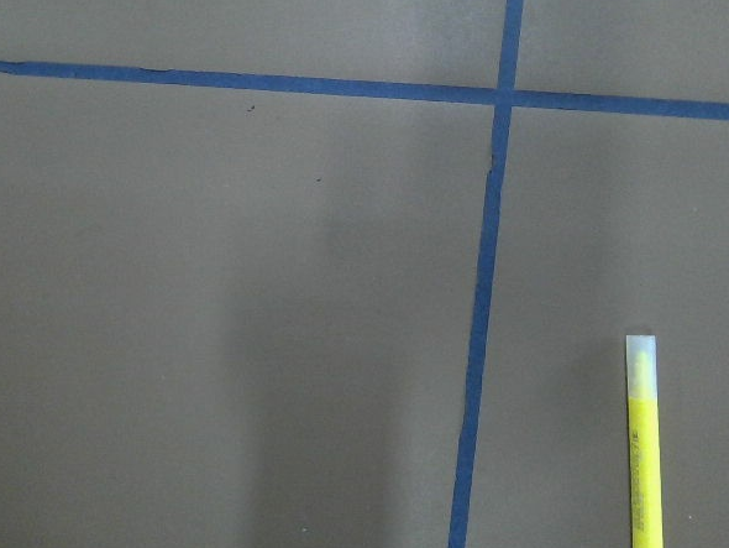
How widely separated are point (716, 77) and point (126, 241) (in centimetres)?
37.9

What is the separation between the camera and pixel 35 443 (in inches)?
15.10

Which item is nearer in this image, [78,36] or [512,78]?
[512,78]

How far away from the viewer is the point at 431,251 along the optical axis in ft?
1.155

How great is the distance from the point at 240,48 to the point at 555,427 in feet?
1.014

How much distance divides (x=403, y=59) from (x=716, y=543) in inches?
13.34

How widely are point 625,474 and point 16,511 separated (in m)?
0.390

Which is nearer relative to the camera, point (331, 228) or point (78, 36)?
point (331, 228)

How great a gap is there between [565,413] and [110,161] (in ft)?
1.090

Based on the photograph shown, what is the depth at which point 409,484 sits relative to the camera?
350mm

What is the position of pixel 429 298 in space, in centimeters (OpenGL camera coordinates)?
(4.0, -1.5, -35.1)

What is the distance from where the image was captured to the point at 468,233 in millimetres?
349

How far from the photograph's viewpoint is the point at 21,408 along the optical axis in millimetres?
385

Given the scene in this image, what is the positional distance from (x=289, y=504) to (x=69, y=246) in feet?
0.733

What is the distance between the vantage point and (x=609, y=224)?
33.8cm

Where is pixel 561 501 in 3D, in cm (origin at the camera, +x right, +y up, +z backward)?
(11.6, -13.4, -33.8)

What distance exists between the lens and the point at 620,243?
1.106ft

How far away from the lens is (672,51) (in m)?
0.336

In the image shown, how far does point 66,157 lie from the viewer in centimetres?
38.7

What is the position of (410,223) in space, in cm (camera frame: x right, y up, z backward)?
(2.9, 3.2, -35.4)

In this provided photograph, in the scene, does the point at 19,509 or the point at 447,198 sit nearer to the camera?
the point at 447,198
